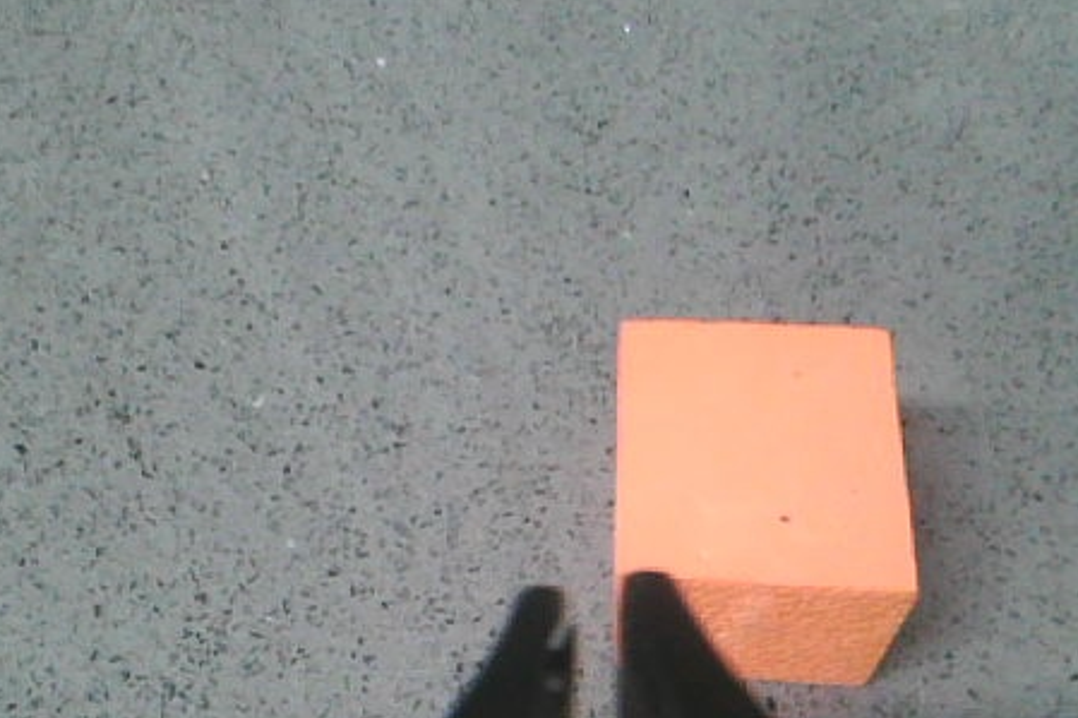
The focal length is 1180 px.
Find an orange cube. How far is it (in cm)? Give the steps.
Pixel: (759, 433)
Opposite edges: (618, 499), (908, 504)
Apparent size = sqrt((908 - 618)^2 + (504 - 499)^2) = 290 px
Real size ≈ 5.9 cm
Depth = focal length * real size / apparent size = 1180 * 5.9 / 290 = 24.0 cm
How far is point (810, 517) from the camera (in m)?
0.24
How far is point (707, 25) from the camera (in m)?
0.41
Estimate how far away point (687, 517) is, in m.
0.24
